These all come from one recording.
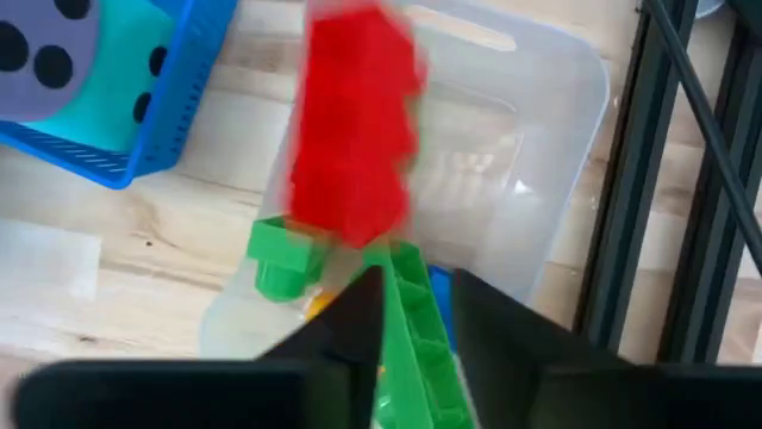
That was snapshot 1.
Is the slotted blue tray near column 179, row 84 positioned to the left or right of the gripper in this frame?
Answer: To reach the slotted blue tray near column 179, row 84, the hand has to go left.
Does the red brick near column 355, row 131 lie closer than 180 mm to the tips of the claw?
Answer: yes
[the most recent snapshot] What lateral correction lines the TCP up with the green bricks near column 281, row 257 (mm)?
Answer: The left/right displacement of the green bricks near column 281, row 257 relative to the tool tip is 60 mm to the left.
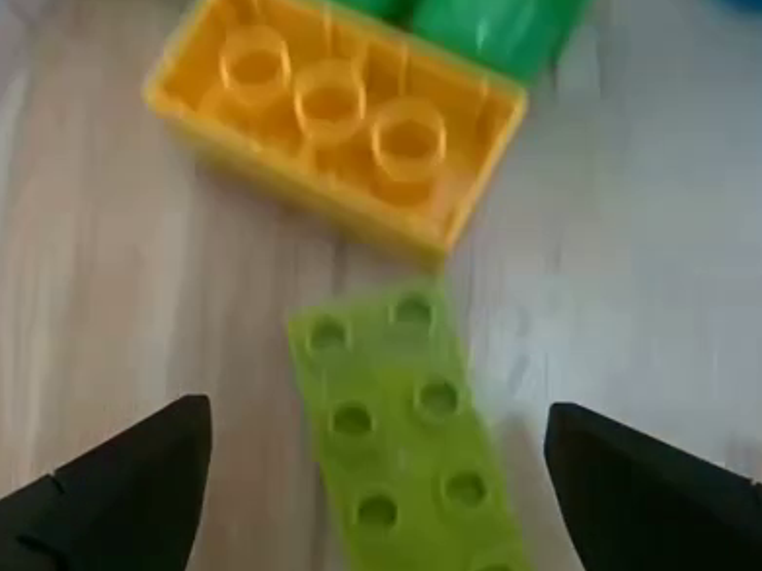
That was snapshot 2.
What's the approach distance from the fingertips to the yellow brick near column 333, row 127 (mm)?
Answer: The along-axis distance from the fingertips to the yellow brick near column 333, row 127 works out to 23 mm.
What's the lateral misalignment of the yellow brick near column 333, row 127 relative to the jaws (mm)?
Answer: I need to move sideways to line up with the yellow brick near column 333, row 127, and the move is 8 mm to the left.
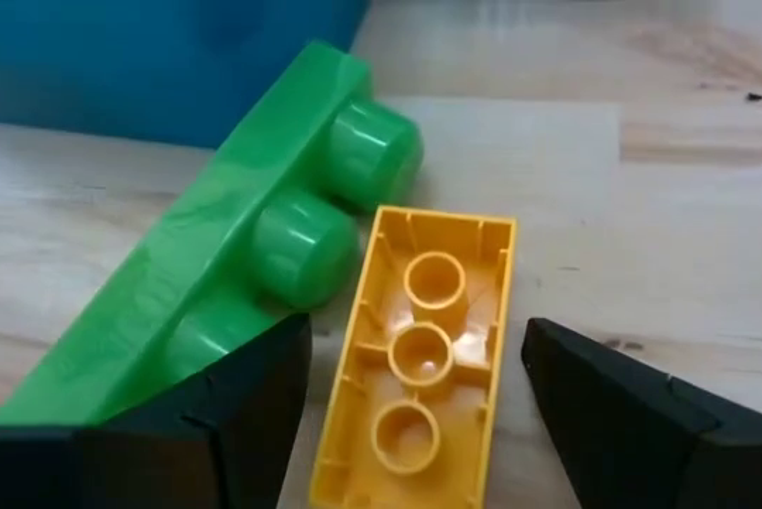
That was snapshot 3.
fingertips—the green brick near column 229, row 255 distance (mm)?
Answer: The green brick near column 229, row 255 sits 47 mm from the gripper's fingertips.
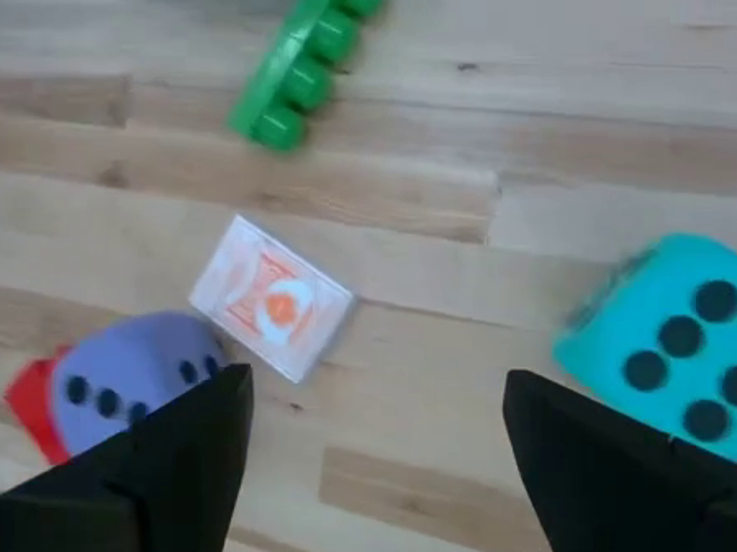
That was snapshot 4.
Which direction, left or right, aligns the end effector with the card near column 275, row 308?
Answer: To bring the tool in line with the card near column 275, row 308, nudge it left.
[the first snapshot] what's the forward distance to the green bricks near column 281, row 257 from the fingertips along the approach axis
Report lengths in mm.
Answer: Projected onto the approach axis, the distance from the fingertips to the green bricks near column 281, row 257 comes to 76 mm.
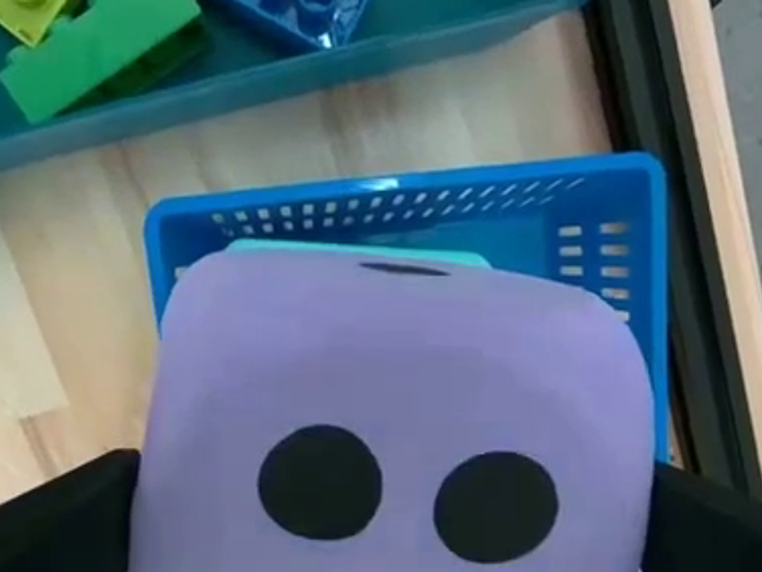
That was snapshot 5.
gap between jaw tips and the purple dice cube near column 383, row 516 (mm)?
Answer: The gap between the jaw tips and the purple dice cube near column 383, row 516 is about 17 mm.
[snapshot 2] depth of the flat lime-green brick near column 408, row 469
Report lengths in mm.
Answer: Relative to the camera, the flat lime-green brick near column 408, row 469 sits at a depth of 113 mm.
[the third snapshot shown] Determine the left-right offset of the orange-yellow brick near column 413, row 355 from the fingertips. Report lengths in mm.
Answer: The arm's lateral step to align the jaws with the orange-yellow brick near column 413, row 355 is 3 mm to the left.
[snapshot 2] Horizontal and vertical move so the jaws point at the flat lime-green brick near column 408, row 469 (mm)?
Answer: Aiming the tool tip at the flat lime-green brick near column 408, row 469 without moving forward requires 5 mm to the right and 10 mm down.
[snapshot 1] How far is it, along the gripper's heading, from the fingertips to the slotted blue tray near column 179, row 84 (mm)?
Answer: The remaining forward travel before the fingers are even with the slotted blue tray near column 179, row 84 is 140 mm.
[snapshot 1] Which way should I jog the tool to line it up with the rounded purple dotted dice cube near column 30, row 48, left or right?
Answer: To line up with the rounded purple dotted dice cube near column 30, row 48, the gripper must shift left.
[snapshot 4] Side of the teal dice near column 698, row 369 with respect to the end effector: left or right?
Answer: In the photo, the teal dice near column 698, row 369 is found to the right of the gripper.
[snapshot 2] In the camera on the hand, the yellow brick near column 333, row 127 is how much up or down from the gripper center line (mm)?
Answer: Seen from the wrist camera, the yellow brick near column 333, row 127 sits off the gripper axis vertically, at 47 mm up.
